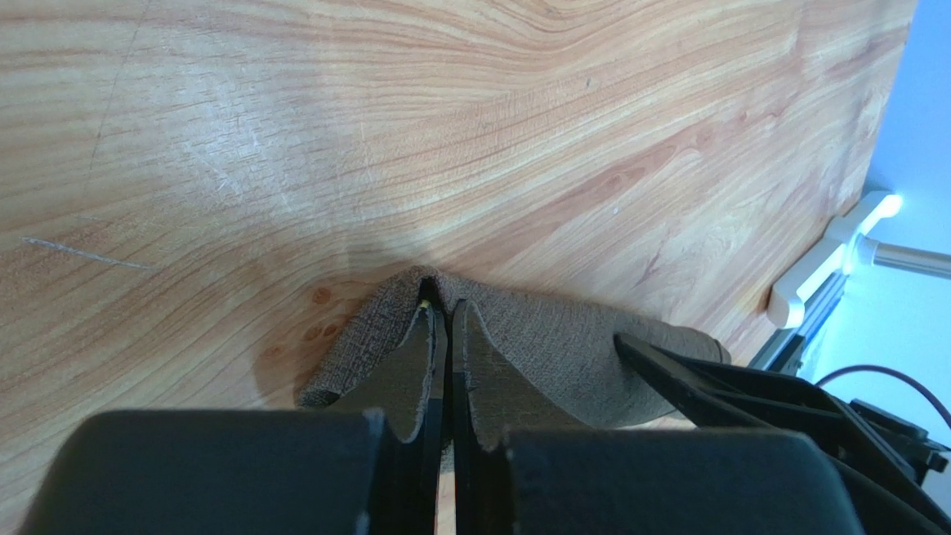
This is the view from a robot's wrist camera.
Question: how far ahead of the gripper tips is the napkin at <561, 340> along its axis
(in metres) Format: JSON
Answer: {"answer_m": 0.025}

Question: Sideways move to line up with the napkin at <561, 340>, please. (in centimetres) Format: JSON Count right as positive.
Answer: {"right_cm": 4.3}

